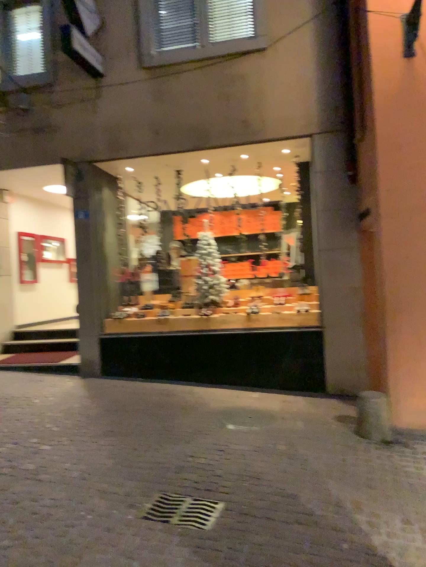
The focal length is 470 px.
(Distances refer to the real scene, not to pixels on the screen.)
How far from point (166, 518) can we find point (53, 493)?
0.85 meters

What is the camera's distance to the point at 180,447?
4.14 m

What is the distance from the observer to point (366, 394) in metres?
4.72

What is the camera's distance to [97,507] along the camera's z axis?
10.2ft

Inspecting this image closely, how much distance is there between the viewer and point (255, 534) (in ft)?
9.27

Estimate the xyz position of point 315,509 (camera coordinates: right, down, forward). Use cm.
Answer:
(69, 155, 315)

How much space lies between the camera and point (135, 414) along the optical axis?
4980 millimetres

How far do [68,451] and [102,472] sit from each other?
1.66ft

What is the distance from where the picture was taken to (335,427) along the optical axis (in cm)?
475

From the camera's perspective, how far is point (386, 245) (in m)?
4.88

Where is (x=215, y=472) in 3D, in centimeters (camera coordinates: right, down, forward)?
(2, 152, 368)

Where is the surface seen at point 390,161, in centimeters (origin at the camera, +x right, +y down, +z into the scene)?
(182, -118, 482)

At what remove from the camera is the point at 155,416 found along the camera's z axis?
493cm

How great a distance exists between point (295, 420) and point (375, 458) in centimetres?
102

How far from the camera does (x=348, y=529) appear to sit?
115 inches
